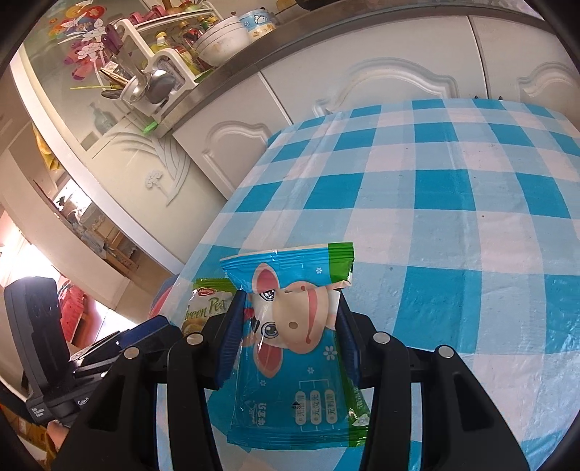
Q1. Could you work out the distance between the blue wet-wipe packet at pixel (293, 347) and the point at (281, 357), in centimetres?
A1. 0.8 cm

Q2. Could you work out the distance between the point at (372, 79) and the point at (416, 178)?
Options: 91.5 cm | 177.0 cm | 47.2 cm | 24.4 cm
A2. 24.4 cm

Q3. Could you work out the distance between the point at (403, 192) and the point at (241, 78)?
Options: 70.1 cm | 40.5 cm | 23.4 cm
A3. 40.5 cm

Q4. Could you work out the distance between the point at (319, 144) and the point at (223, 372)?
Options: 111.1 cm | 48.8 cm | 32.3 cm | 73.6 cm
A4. 32.3 cm

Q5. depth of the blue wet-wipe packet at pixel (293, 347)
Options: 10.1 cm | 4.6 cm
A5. 10.1 cm

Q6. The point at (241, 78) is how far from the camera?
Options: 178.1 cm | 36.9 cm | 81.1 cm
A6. 36.9 cm

